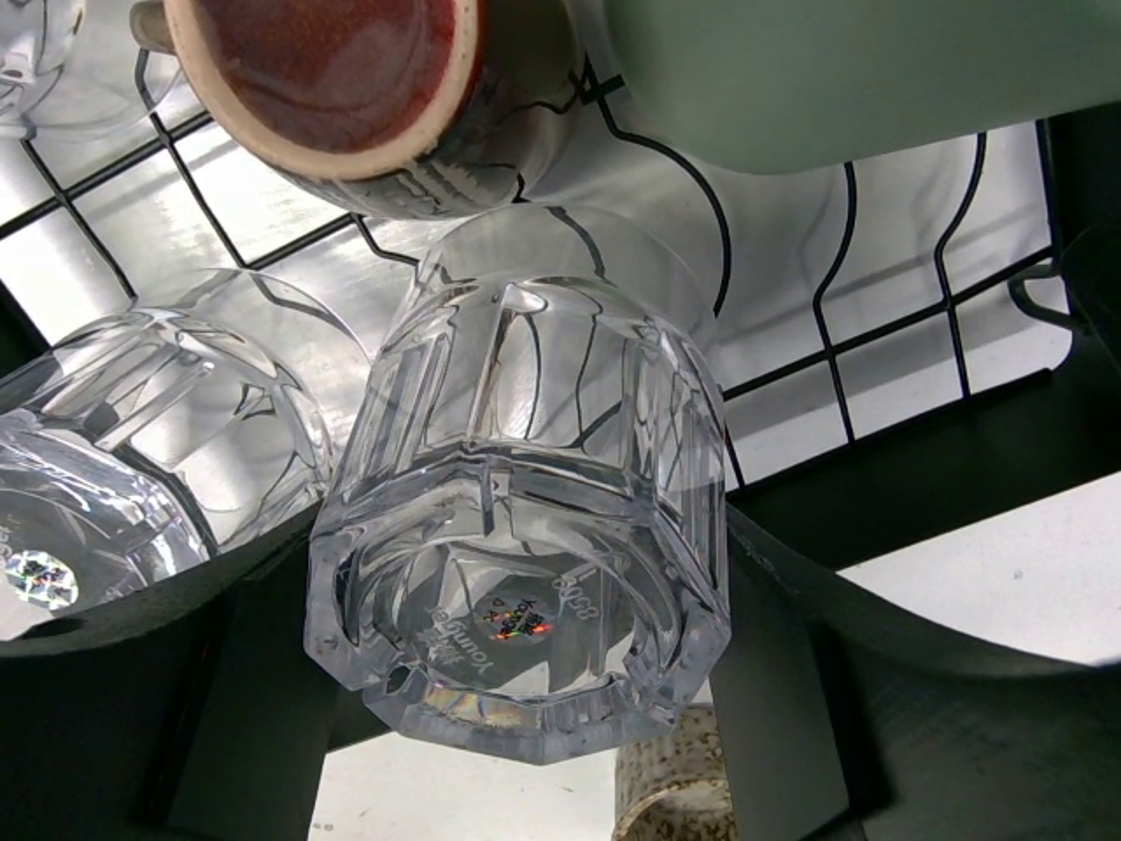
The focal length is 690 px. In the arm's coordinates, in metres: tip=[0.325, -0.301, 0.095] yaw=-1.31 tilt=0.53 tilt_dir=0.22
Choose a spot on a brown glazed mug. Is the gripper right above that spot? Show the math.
Brown glazed mug: pixel (403, 109)
Spot straight below the gripper: (530, 506)
Gap right in the image: about -0.016 m
Gap up in the image: about 0.077 m
Image right, in the arm's axes = (cos(yaw), sin(yaw)) = (cos(-1.31), sin(-1.31)) = (0.258, -0.966)
Image up, in the arm's axes = (-sin(yaw), cos(yaw)) = (0.966, 0.258)
Move = gap right * image right + gap up * image up = -0.016 * (0.258, -0.966) + 0.077 * (0.966, 0.258) = (0.070, 0.035) m
Target = tip + move = (0.325, -0.301) + (0.070, 0.035) = (0.395, -0.266) m
Length of the move = sqrt(0.070^2 + 0.035^2) = 0.078 m
Lined up (within 0.02 m)? 0.078 >= 0.02, so no
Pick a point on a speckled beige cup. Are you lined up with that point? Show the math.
Speckled beige cup: pixel (671, 780)
Spot straight below the gripper: (530, 506)
Gap right in the image: about 0.049 m
Gap up in the image: about -0.139 m
Image right, in the arm's axes = (cos(yaw), sin(yaw)) = (cos(-1.31), sin(-1.31)) = (0.258, -0.966)
Image up, in the arm's axes = (-sin(yaw), cos(yaw)) = (0.966, 0.258)
Move = gap right * image right + gap up * image up = 0.049 * (0.258, -0.966) + (-0.139) * (0.966, 0.258) = (-0.122, -0.083) m
Target = tip + move = (0.325, -0.301) + (-0.122, -0.083) = (0.203, -0.384) m
Length of the move = sqrt((-0.122)^2 + (-0.083)^2) = 0.148 m
Lined up (within 0.02 m)? 0.148 >= 0.02, so no
